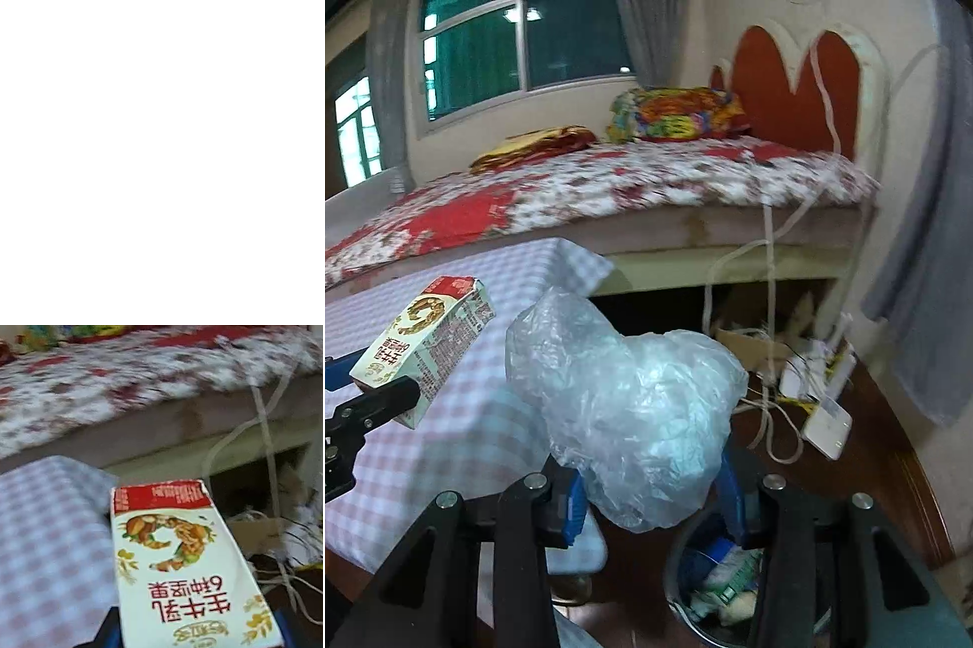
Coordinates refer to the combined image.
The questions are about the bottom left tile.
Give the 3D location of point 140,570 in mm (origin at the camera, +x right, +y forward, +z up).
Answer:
(-8, 118, -30)

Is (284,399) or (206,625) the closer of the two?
(206,625)

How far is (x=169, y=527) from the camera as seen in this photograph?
0.135 m

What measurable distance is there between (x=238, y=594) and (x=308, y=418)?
83.5 cm

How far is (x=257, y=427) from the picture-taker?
725mm

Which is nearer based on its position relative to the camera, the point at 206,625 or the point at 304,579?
the point at 206,625

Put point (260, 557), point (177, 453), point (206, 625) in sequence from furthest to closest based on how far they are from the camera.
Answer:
point (260, 557) > point (177, 453) > point (206, 625)

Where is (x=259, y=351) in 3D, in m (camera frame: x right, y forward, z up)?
(0.206, 0.671, 0.304)

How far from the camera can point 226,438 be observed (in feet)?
2.294

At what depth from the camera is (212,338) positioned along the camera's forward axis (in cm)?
82.0

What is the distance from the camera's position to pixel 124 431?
57.5 centimetres

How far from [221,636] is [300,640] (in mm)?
25

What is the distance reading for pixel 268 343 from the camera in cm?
70.7

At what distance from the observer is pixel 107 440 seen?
0.566 m

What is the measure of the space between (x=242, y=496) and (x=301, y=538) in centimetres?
23.9

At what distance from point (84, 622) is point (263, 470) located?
88.4 centimetres

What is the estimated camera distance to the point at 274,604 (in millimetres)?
721
